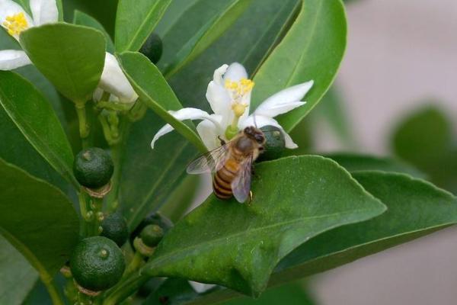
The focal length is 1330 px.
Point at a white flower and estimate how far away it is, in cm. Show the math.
Location: (238, 107)
Opposite edges: (154, 136), (309, 88)
Size in the image = √((309 − 154)² + (136 − 88)²) = 162 px
Physical size ≈ 2.5 cm
Depth = focal length × physical size ÷ size in the image = 1330 × 2.5 ÷ 162 = 20.5 cm
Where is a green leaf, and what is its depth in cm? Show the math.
Location: (263, 225)
Opposite edges: (146, 273), (354, 181)
Size in the image = √((354 − 146)² + (273 − 181)²) = 227 px
Physical size ≈ 3.2 cm
Depth = focal length × physical size ÷ size in the image = 1330 × 3.2 ÷ 227 = 18.7 cm
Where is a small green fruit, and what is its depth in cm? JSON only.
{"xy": [97, 263], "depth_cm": 19.4}
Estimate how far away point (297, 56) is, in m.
0.216
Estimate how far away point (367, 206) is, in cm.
17.4
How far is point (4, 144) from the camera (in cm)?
21.2
